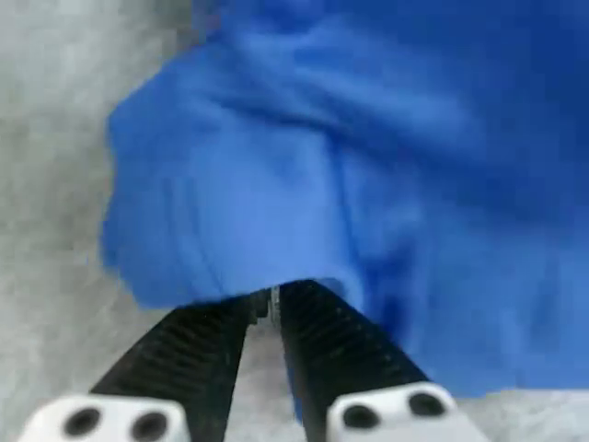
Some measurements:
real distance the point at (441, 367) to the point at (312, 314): 4.8 cm
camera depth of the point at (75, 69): 9.2 cm
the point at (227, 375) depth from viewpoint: 10.2 cm
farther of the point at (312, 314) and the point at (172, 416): the point at (312, 314)
